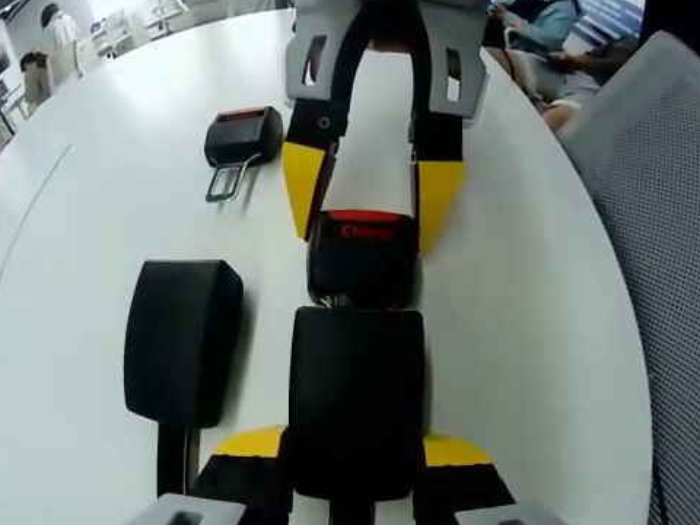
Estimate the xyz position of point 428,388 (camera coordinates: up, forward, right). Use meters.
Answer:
(-0.057, 0.129, 0.036)

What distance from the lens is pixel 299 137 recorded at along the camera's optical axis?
0.136m

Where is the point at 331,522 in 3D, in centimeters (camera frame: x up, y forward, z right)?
(-9.6, 8.4, -0.6)

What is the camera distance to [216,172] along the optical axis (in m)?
0.186

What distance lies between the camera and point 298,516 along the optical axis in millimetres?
97

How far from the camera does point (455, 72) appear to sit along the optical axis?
124 mm

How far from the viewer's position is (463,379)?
130 millimetres

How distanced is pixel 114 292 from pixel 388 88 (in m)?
0.274

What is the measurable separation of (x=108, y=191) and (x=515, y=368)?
313 millimetres

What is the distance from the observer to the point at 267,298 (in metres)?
0.150

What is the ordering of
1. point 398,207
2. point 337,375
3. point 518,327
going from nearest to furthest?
point 337,375 → point 518,327 → point 398,207

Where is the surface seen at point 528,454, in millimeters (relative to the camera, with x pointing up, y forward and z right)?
(-91, 109, 88)

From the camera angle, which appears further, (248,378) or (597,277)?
(597,277)

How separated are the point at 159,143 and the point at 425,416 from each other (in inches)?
11.20

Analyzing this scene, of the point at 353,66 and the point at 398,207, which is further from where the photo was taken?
the point at 398,207

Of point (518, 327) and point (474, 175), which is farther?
point (474, 175)

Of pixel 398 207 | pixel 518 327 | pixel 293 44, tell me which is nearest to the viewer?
pixel 293 44

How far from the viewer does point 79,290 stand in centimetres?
14.9

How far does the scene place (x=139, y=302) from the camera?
0.114 metres

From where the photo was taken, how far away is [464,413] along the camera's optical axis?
0.401 feet

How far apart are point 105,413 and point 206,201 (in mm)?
140

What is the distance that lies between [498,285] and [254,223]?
14.2cm

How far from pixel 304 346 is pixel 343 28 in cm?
14.2
